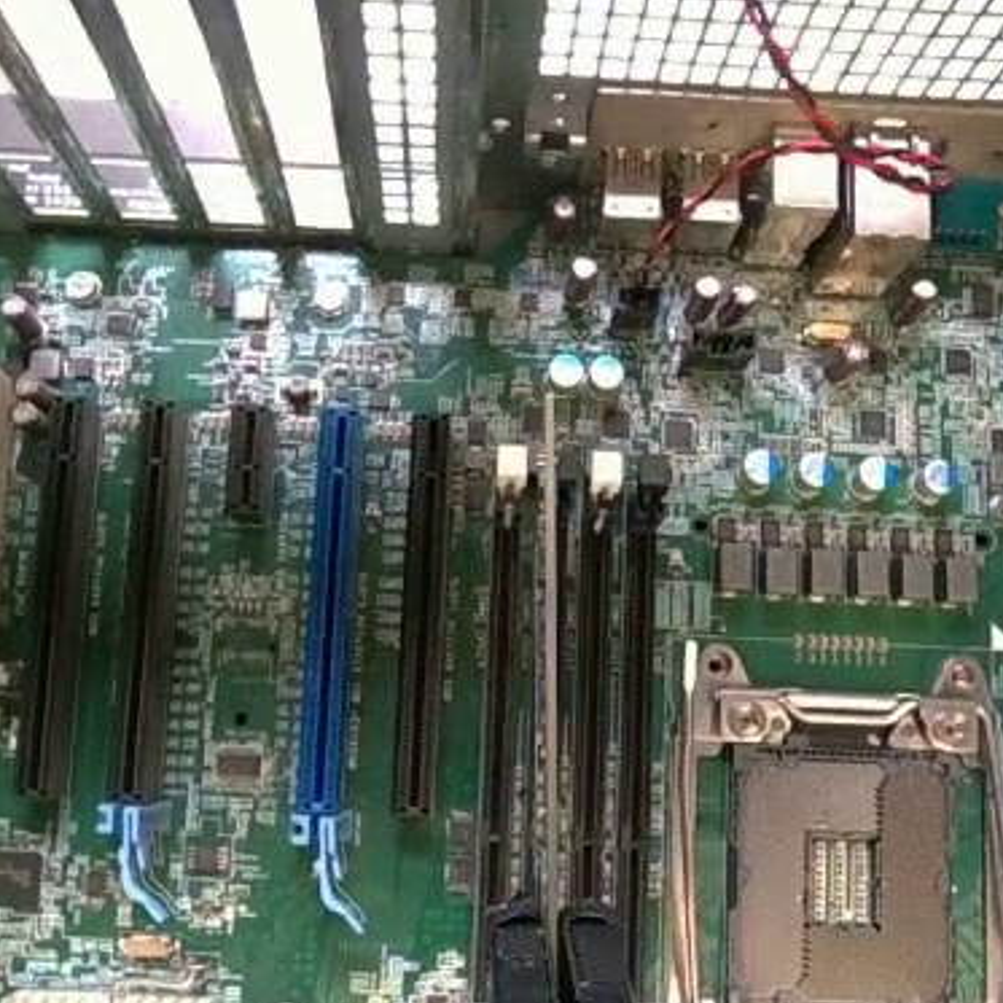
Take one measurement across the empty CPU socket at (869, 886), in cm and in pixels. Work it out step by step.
Physical size ≈ 4.8 cm
Opposite edges: (734, 881), (949, 889)
Size in the image = √((949 − 734)² + (889 − 881)²) = 215 px
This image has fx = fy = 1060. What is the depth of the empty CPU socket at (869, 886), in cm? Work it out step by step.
Depth = focal length × physical size / size in the image = 1060 × 4.8 / 215 = 23.7 cm
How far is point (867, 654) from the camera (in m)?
0.24
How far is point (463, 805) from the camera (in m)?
0.23
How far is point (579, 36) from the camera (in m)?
0.20
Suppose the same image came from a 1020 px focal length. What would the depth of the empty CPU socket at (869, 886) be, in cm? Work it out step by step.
Depth = focal length × physical size / size in the image = 1020 × 4.8 / 215 = 22.8 cm
